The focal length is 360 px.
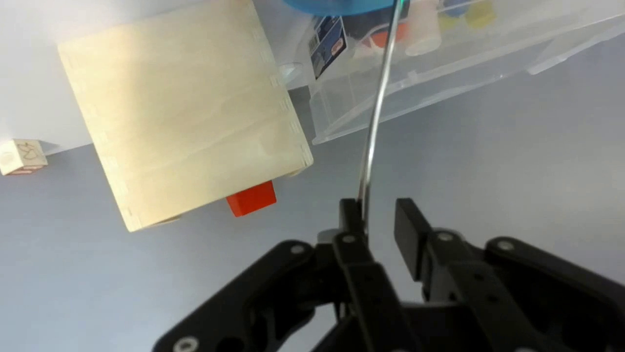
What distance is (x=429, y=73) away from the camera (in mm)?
258

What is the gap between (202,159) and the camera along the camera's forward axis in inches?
10.14

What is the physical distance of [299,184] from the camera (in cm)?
56.3

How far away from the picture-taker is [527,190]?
687mm

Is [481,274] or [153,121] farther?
[153,121]

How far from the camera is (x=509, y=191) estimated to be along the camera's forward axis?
67.4 cm

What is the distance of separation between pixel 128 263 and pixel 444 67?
0.465 m

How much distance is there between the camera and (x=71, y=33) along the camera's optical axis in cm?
24.7

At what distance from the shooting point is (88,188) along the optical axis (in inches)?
19.20

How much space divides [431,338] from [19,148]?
46.5 centimetres

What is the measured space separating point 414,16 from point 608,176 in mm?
687

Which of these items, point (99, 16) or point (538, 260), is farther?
point (99, 16)

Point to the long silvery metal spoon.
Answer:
[376,118]

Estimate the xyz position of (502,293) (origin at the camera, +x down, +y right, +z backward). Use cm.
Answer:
(2.9, 4.7, -9.1)

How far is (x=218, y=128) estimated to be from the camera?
260 mm

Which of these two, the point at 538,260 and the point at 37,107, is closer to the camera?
the point at 538,260

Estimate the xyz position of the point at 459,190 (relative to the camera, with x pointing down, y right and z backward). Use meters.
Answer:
(0.022, 0.259, -0.643)

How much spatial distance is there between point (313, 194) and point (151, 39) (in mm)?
353
